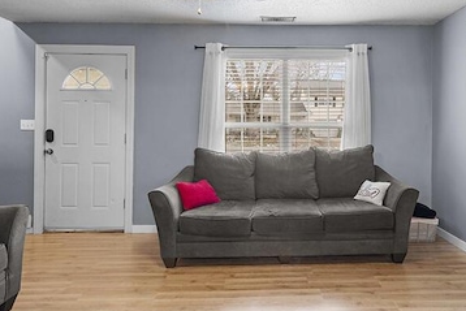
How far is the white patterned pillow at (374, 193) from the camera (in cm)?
406.2
